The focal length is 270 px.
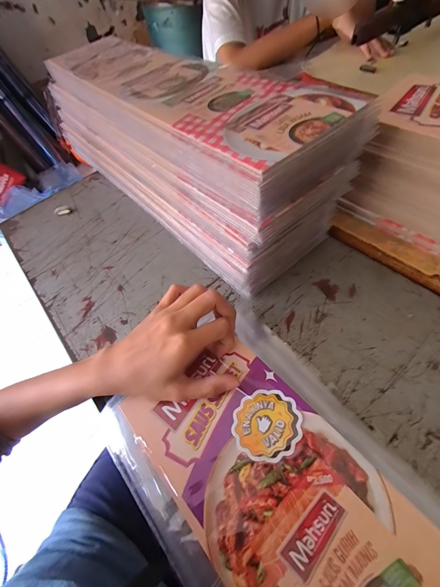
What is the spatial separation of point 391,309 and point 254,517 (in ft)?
0.779

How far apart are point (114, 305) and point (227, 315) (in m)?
0.173

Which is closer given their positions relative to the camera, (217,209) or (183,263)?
(217,209)

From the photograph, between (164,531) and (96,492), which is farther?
(96,492)

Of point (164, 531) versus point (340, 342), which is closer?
point (164, 531)

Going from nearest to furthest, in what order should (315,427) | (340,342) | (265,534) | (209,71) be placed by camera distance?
1. (265,534)
2. (315,427)
3. (340,342)
4. (209,71)

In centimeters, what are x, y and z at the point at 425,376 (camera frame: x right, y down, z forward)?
(19.3, 7.8, 25.5)

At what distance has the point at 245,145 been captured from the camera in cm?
22.4

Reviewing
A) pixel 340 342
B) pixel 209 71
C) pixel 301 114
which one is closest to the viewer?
pixel 301 114

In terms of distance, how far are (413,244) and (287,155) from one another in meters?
0.221

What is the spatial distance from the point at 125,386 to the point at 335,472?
17.9 cm

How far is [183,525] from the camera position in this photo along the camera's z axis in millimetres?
200

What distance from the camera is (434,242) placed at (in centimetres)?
30.8

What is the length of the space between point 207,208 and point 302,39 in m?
0.634

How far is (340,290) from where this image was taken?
31.9 cm

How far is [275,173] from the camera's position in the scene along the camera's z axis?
0.204 m

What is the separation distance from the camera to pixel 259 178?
0.203 m

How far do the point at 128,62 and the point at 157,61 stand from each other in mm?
64

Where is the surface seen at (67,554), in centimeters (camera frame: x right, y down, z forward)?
(-20.2, 34.5, 35.9)

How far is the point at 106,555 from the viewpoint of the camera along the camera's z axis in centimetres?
36.1

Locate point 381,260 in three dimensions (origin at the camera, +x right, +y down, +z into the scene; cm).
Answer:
(19.8, -4.0, 33.2)

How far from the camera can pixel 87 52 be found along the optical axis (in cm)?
47.2

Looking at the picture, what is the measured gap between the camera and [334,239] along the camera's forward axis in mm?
360
